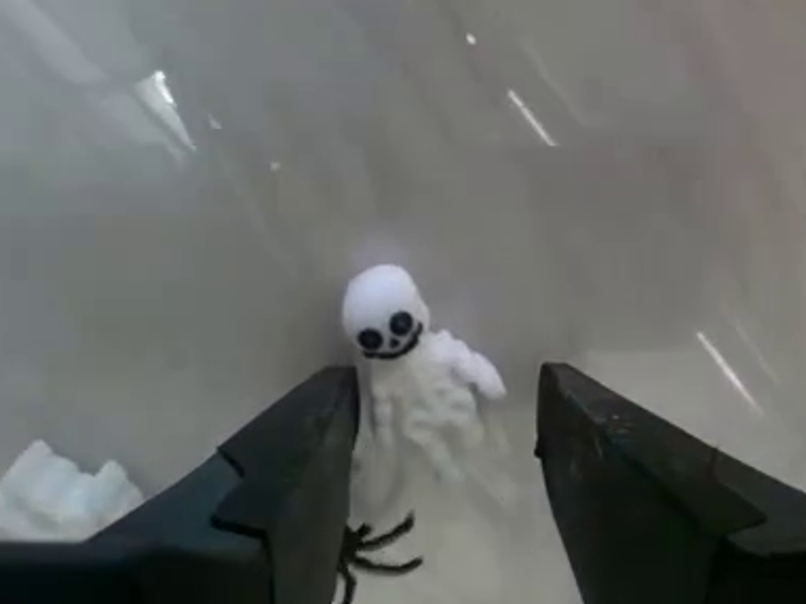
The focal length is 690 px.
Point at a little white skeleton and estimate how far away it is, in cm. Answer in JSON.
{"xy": [429, 374], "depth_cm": 10.5}
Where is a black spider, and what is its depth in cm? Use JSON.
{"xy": [359, 543], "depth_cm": 11.8}
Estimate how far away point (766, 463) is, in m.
0.12
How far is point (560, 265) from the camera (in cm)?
10.1
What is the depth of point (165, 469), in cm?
10.7
